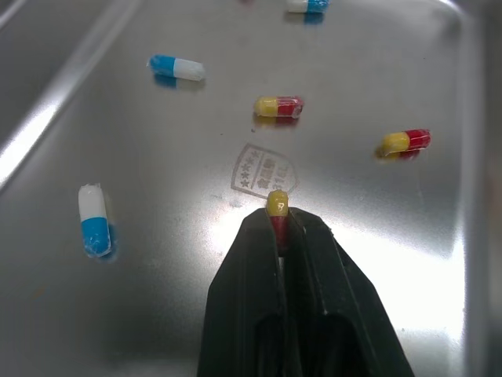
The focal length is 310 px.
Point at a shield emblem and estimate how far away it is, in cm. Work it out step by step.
Pixel: (265, 169)
Edges: (235, 164), (295, 184)
Apparent size = sqrt((295 - 235)**2 + (184 - 164)**2) = 63 px
Real size ~ 2.4 cm
Depth = focal length * real size / apparent size = 310 * 2.4 / 63 = 11.8 cm
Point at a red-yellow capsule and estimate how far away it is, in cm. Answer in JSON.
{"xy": [274, 204], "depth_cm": 10.4}
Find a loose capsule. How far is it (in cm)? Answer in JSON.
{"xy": [175, 67], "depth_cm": 12.7}
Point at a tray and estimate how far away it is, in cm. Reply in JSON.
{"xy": [391, 47], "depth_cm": 14.7}
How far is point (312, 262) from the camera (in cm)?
6.9
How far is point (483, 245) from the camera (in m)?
0.101
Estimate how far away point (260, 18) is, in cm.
15.0
